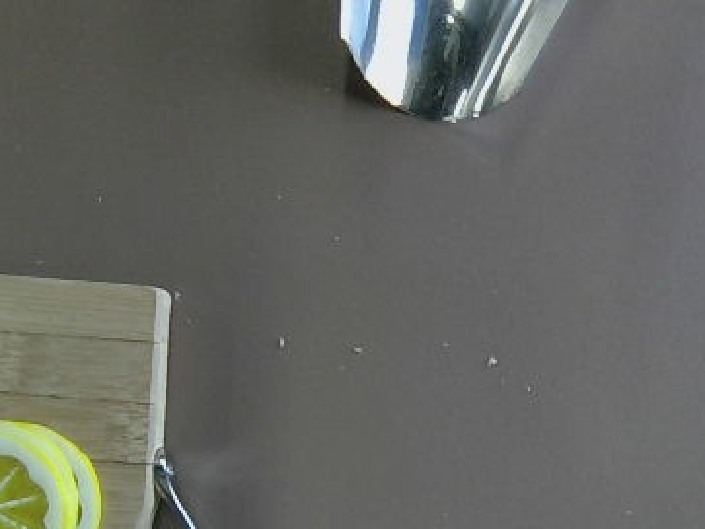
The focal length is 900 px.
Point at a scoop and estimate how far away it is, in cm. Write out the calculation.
Location: (454, 10)
Edges: (339, 30), (552, 30)
Span in pixels = 552 - 339 = 213 px
Physical span ~ 7.6 cm
Distance = focal length * physical span / span in pixels = 900 * 7.6 / 213 = 32.1 cm
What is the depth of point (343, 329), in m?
0.342
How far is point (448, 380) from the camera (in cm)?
34.5
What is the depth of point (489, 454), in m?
0.346
